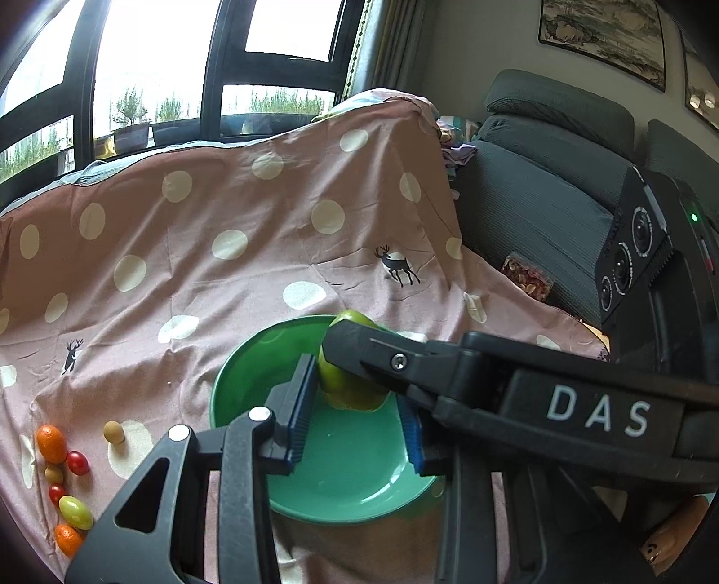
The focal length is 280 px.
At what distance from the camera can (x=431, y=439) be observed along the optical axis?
73mm

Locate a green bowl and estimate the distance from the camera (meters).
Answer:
(252, 355), 0.248 meters

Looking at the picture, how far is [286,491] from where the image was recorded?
19.1 centimetres

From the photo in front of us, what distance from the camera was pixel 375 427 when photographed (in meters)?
0.265

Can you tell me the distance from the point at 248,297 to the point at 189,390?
0.631 ft

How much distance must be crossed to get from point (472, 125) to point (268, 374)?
1.062 meters

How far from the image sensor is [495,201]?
622 mm

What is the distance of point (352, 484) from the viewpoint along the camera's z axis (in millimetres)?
213

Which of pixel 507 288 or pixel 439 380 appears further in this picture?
pixel 507 288

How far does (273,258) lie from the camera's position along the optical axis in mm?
478

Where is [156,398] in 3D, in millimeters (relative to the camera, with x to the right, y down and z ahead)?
(-230, 117, 231)

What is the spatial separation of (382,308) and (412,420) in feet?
1.134

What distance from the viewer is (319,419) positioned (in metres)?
0.267

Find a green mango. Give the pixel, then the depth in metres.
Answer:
(348, 382), 0.107 metres

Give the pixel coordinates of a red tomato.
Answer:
(77, 463)

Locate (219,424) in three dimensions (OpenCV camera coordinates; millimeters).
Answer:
(-109, 100, 176)

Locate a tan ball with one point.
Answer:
(113, 432)

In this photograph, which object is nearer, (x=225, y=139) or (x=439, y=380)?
(x=439, y=380)

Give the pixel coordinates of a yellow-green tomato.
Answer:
[75,512]

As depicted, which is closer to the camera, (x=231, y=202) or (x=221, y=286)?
(x=221, y=286)

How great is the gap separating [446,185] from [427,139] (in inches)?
4.70

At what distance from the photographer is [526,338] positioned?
0.460m

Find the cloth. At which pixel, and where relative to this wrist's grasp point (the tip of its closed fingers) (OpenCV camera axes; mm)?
[225, 270], offset (-229, -76, 296)
